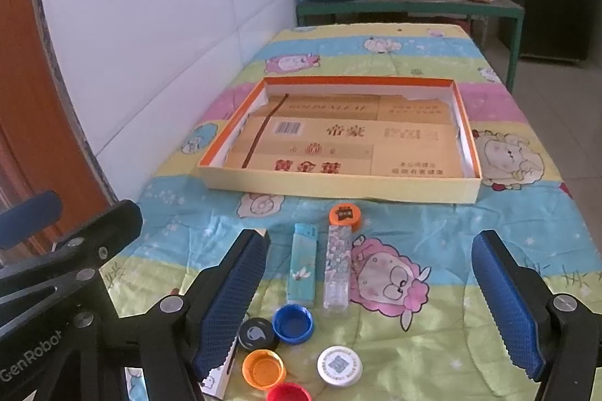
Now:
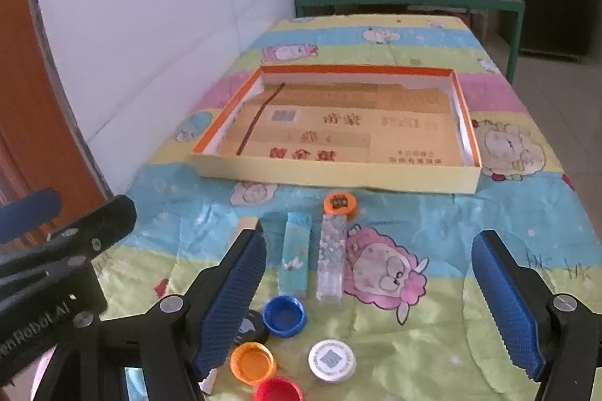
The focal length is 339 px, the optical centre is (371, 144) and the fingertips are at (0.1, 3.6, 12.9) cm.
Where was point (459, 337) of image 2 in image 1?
[459, 342]
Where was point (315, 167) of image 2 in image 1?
[320, 179]
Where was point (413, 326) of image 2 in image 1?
[416, 333]
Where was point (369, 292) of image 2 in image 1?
[374, 300]
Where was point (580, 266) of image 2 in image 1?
[578, 273]
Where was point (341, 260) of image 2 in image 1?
[347, 270]
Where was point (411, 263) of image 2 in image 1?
[414, 271]
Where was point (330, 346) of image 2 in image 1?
[337, 352]
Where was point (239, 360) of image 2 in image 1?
[250, 366]
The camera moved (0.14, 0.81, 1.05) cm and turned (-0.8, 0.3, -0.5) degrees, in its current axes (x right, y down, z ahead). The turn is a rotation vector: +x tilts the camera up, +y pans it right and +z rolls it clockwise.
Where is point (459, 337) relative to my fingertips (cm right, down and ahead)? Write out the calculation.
Same point in image 1: (459, 342)
Lens distortion: too large to triangulate
Depth by eye ≈ 20.5 cm
Right of the camera ≈ 6.2 cm
Down from the camera ≈ 13.6 cm
From the fingertips = (right, down, depth) − fingertips = (6.2, 13.6, 20.5) − (0.1, 3.6, 12.9) = (6.1, 10.0, 7.6) cm
Between the fingers? no
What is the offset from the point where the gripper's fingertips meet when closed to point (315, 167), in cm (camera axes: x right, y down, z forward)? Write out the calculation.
Same point in image 1: (320, 179)
Lens distortion: small
Without the rotation = (320, 179) rotated by (0.8, -0.3, 0.5) degrees = (318, 174)
Parallax in y = 174 − 167 = 7 px, too small to triangulate
Depth by eye ≈ 31.8 cm
Right of the camera = (x − centre x) × depth ÷ focal length = (315 − 371) × 31.8 ÷ 339 = -5.3 cm
Down from the camera = (y − centre y) × depth ÷ focal length = (167 − 144) × 31.8 ÷ 339 = 2.2 cm
From the fingertips = (right, down, depth) − fingertips = (-5.3, 2.2, 31.8) − (0.1, 3.6, 12.9) = (-5.4, -1.4, 18.9) cm
Between the fingers? no
